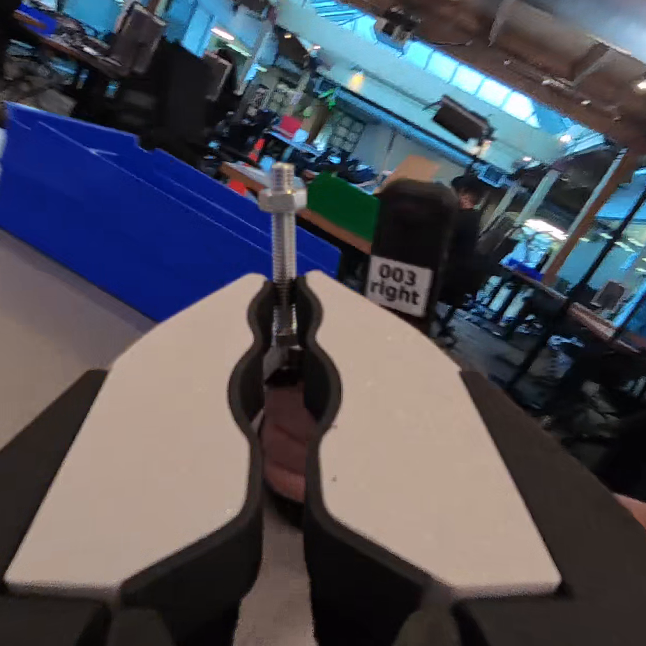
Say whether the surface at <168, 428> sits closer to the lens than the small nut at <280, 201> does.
yes
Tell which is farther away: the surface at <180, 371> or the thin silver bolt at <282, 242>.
the thin silver bolt at <282, 242>
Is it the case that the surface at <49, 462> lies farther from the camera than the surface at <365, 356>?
no
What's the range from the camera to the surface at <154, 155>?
approx. 0.637 m
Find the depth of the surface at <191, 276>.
approx. 0.444 m
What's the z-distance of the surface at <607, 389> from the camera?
approx. 3.539 m
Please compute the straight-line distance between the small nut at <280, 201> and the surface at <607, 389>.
approx. 3.836 m
